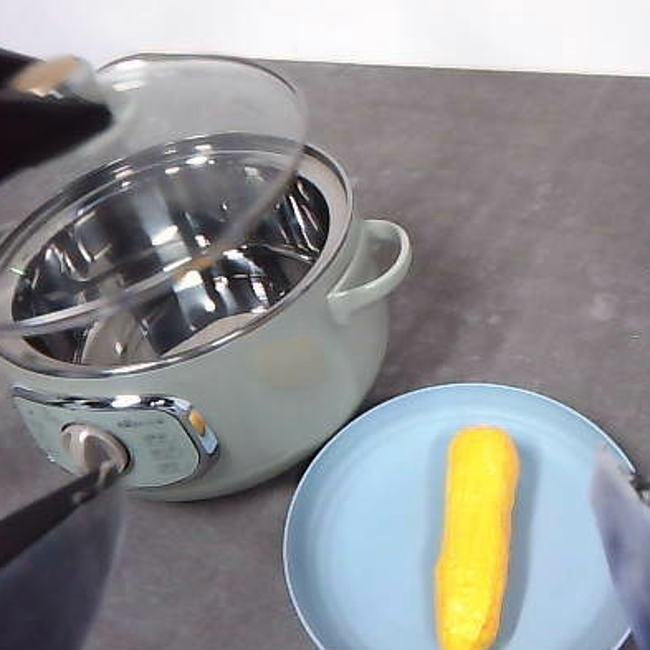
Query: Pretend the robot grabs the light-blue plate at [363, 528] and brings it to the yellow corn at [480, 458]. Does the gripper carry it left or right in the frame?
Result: right
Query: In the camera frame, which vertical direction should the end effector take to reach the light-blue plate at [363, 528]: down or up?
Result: down
